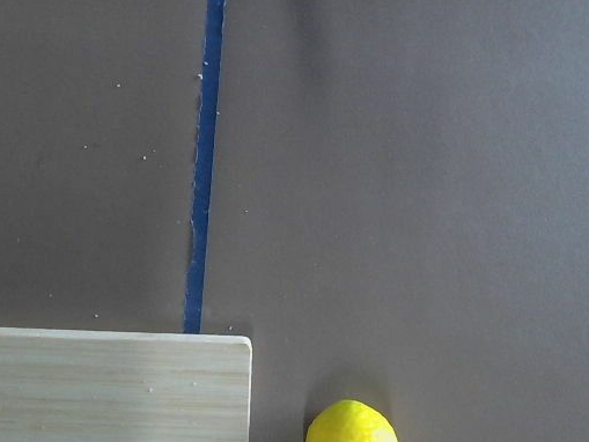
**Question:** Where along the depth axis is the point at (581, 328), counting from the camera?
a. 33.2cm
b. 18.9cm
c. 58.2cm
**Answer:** a

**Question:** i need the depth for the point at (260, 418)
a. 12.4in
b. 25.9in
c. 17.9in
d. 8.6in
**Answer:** a

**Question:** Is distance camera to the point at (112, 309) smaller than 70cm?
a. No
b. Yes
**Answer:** b

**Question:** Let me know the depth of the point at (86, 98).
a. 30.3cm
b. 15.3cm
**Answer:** a

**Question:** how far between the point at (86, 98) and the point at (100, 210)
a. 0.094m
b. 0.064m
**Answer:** b

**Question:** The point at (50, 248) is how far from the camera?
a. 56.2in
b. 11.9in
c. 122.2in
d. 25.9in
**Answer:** b

